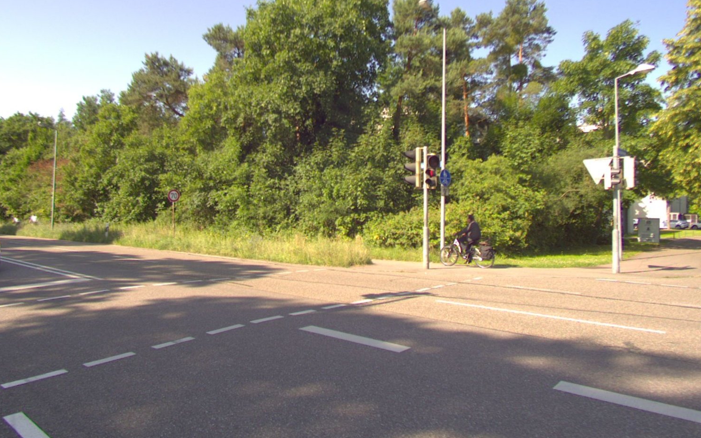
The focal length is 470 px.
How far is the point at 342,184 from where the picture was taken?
21.8 meters

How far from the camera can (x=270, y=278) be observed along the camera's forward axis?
36.2 feet

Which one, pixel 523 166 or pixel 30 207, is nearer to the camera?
pixel 523 166

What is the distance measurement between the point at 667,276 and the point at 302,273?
9807mm

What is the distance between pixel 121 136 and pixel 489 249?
3414 centimetres

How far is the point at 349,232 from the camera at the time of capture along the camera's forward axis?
20581 mm

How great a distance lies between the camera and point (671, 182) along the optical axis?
28.0 meters

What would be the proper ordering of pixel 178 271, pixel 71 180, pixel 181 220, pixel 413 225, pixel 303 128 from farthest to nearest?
pixel 71 180
pixel 181 220
pixel 303 128
pixel 413 225
pixel 178 271

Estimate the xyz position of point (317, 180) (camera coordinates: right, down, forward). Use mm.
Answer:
(-1579, -1740, 21669)

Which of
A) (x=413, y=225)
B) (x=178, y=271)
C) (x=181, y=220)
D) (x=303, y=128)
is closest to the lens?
(x=178, y=271)

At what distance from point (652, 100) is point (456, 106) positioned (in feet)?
42.4

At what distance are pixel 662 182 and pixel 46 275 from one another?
2654cm

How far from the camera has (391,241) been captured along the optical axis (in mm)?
18505

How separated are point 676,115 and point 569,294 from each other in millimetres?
16935

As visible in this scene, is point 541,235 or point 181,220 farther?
point 181,220

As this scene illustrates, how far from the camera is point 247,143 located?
31227mm

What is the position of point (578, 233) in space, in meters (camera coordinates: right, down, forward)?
(12.19, 0.71, 26.40)

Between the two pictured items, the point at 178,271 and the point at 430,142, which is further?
the point at 430,142

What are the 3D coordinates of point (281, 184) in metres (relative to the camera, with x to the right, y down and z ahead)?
(-3.84, -1.86, 25.61)

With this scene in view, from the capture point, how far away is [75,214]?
1557 inches

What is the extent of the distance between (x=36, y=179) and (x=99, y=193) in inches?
252

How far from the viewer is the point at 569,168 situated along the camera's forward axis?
72.6ft

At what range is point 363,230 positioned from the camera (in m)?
23.0
